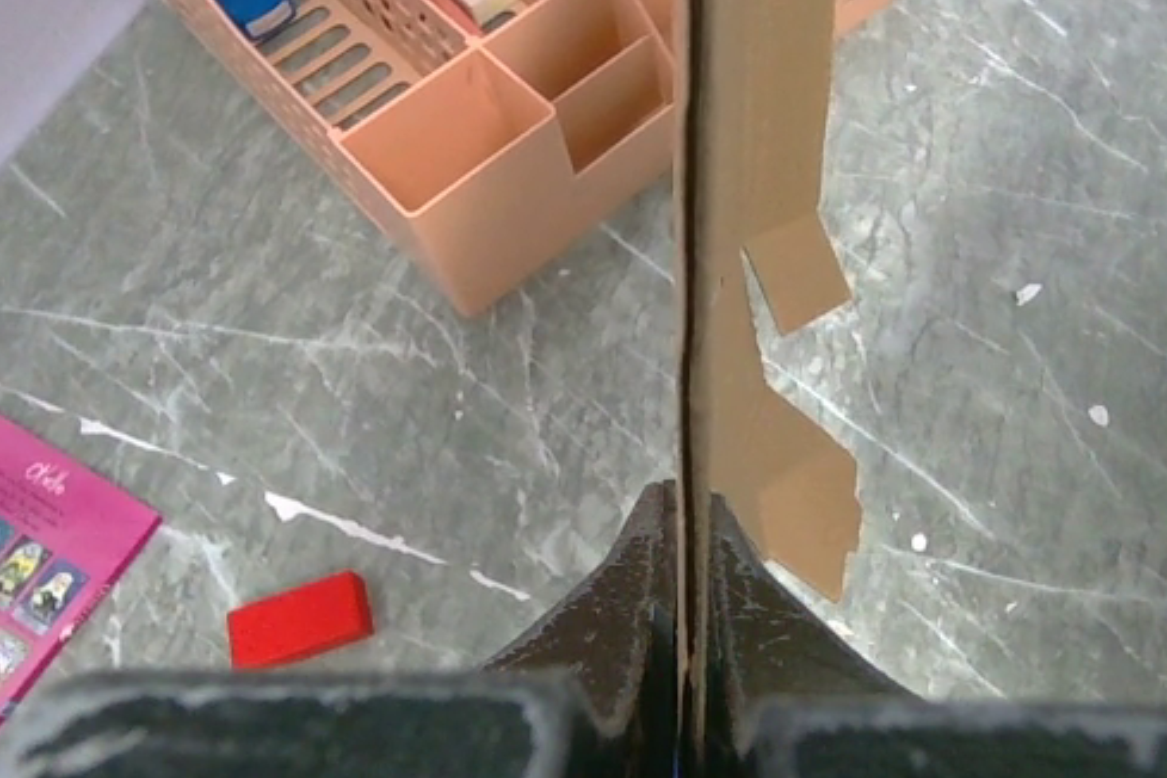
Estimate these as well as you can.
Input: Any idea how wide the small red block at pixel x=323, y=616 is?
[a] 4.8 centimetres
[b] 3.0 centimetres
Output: b
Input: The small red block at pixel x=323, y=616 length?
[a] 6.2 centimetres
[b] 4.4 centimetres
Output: a
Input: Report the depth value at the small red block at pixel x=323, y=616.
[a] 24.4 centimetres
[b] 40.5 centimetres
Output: b
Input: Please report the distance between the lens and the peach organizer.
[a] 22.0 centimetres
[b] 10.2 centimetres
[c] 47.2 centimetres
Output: c
